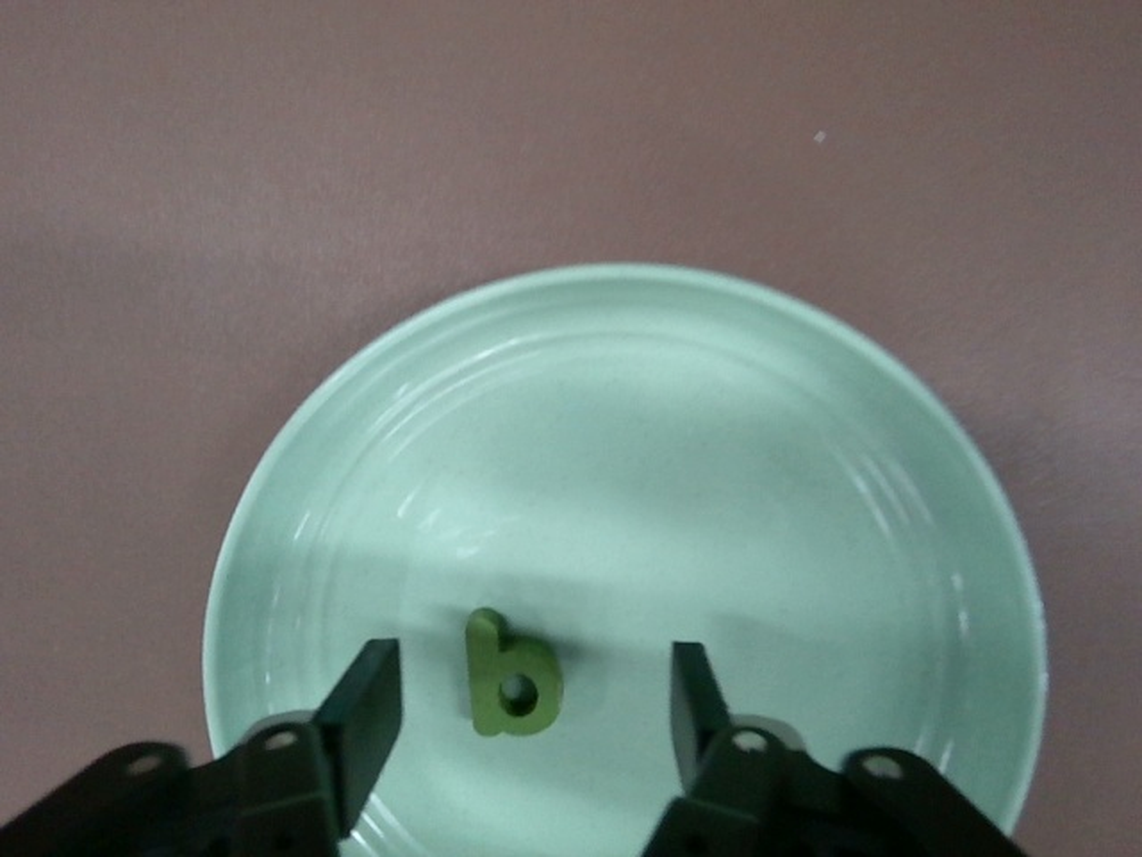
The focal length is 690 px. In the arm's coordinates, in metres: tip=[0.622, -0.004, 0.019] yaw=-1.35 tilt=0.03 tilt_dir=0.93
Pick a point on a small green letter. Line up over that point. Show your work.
Small green letter: pixel (513, 670)
Spot straight below the gripper: (537, 675)
Gap right in the image ≈ -0.006 m
Gap up in the image ≈ 0.001 m
Image right, in the arm's axes = (cos(yaw), sin(yaw)) = (cos(-1.35), sin(-1.35)) = (0.219, -0.976)
Image up, in the arm's axes = (-sin(yaw), cos(yaw)) = (0.976, 0.219)
Move = gap right × image right + gap up × image up = -0.006 × (0.219, -0.976) + 0.001 × (0.976, 0.219) = (0.000, 0.006) m
Target = tip + move = (0.622, -0.004) + (0.000, 0.006) = (0.622, 0.002) m
Distance to move = √(0.000² + 0.006²) = 0.006 m
Lined up to begin with (within 0.02 m)? 0.006 < 0.02, so yes
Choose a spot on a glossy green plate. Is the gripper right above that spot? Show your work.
Glossy green plate: pixel (632, 459)
Spot straight below the gripper: (537, 675)
Gap right in the image ≈ 0.025 m
Gap up in the image ≈ 0.054 m
Image right, in the arm's axes = (cos(yaw), sin(yaw)) = (cos(-1.35), sin(-1.35)) = (0.219, -0.976)
Image up, in the arm's axes = (-sin(yaw), cos(yaw)) = (0.976, 0.219)
Move = gap right × image right + gap up × image up = 0.025 × (0.219, -0.976) + 0.054 × (0.976, 0.219) = (0.058, -0.013) m
Target = tip + move = (0.622, -0.004) + (0.058, -0.013) = (0.680, -0.017) m
Distance to move = √(0.058² + (-0.013)²) = 0.059 m
Lined up (within 0.02 m)? 0.059 ≥ 0.02, so no
